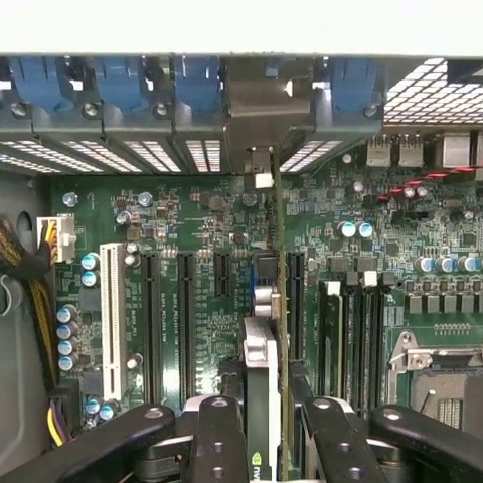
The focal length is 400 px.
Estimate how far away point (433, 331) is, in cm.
23.3
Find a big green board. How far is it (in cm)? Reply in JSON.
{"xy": [208, 202], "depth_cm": 22.4}
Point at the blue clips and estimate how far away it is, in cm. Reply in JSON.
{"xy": [118, 81], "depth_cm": 10.0}
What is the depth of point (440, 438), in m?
0.087
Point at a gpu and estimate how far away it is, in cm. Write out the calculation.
Location: (264, 376)
Edge pixels: (245, 398), (279, 397)
Size in the image = sqrt((279 - 245)^2 + (398 - 397)^2) = 34 px
True size: about 1.1 cm
Distance from the camera = focal length * true size / size in the image = 400 * 1.1 / 34 = 12.9 cm
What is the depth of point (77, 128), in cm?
11.4
